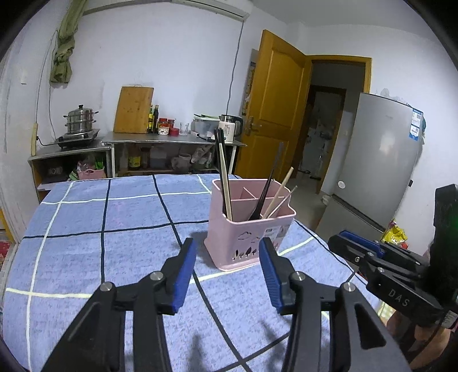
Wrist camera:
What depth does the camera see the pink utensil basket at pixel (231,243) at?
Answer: 0.276 m
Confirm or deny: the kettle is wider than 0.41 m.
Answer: no
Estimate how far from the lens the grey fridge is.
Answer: 0.778 m
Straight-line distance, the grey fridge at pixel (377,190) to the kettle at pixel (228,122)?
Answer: 1.221 m
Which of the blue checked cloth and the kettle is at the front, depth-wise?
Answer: the blue checked cloth
